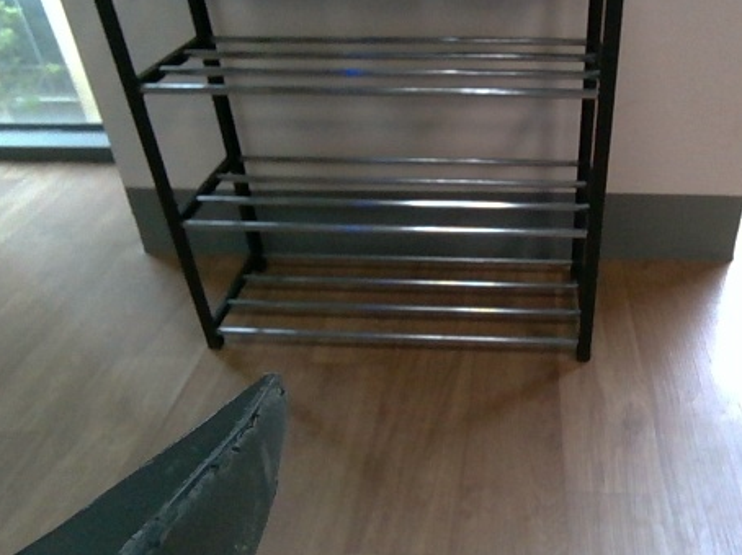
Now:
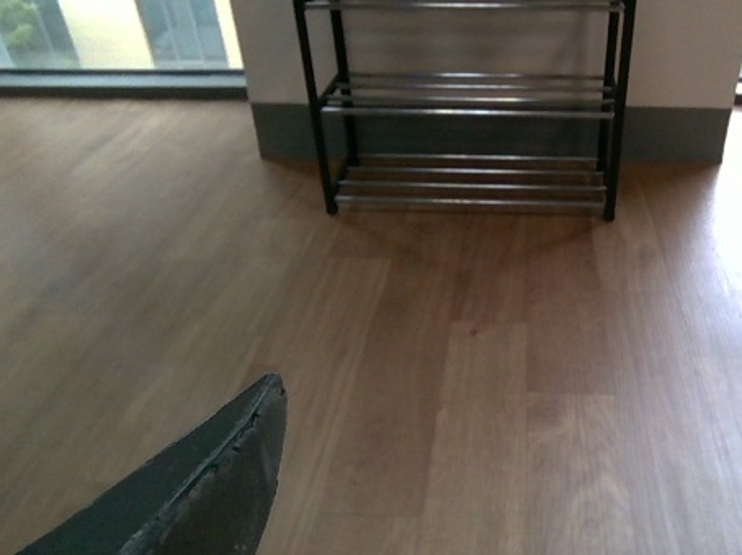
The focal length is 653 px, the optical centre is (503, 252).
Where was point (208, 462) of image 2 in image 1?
on the gripper
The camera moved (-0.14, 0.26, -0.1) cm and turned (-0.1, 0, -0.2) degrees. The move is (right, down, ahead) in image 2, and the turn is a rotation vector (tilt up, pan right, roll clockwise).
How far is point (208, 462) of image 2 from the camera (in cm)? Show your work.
Match in image 1: it moves with the camera, so can't triangulate
Depth: about 7.7 cm
